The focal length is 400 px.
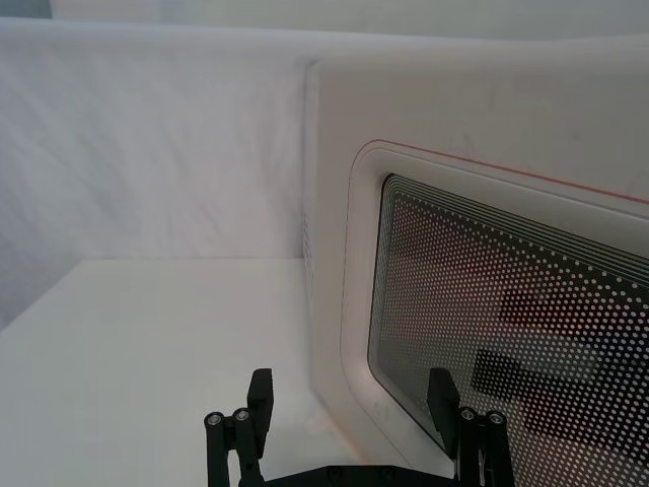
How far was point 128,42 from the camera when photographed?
438mm

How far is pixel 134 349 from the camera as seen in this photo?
361 millimetres

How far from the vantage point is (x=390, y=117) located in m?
0.19

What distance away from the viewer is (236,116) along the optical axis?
19.10 inches

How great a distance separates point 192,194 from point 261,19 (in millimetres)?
253

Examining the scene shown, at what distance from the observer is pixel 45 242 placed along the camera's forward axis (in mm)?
509

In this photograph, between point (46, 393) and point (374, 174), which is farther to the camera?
point (46, 393)

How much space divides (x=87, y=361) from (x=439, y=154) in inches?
13.31

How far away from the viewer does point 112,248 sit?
1.719 feet

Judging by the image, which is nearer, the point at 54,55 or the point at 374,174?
the point at 374,174

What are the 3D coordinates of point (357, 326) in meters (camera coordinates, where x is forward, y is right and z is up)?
(0.252, 0.018, -0.052)

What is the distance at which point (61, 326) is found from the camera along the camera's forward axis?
0.39 m

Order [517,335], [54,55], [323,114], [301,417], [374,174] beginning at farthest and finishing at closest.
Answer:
[54,55] > [301,417] > [323,114] > [374,174] > [517,335]

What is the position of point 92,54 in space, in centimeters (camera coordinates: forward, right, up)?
(43.7, -25.9, 20.8)

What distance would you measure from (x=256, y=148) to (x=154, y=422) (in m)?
0.33

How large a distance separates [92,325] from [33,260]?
0.672ft

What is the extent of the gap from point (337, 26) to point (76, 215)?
426mm

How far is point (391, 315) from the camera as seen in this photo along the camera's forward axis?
224 millimetres

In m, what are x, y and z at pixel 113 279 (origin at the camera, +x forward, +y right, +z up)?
(0.475, -0.256, -0.043)

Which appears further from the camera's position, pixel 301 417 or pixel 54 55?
pixel 54 55

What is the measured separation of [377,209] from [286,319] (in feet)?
0.78

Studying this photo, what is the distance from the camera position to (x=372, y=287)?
237mm

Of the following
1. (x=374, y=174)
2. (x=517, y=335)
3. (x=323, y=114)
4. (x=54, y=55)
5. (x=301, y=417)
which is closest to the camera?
(x=517, y=335)
